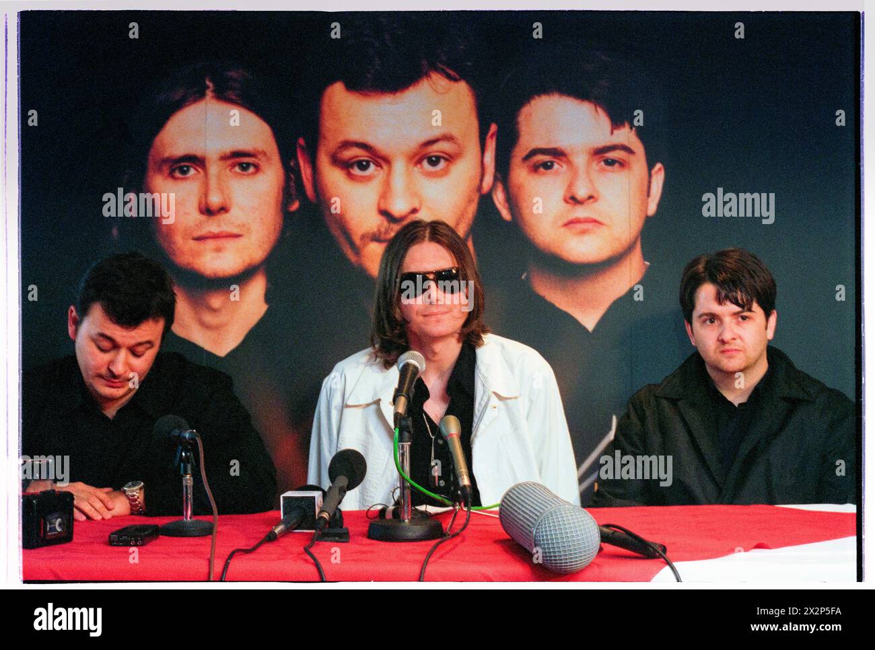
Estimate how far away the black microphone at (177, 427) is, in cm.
285.7
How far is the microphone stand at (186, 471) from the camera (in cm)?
294.7
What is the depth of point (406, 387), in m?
2.717
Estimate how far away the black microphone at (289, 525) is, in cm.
280.3
